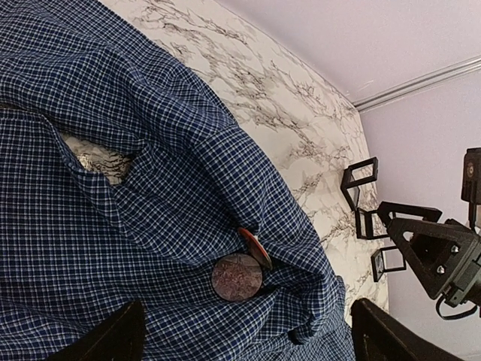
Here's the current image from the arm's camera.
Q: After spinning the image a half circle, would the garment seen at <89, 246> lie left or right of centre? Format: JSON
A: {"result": "right"}
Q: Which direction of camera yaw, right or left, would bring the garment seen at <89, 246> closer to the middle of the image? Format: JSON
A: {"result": "left"}
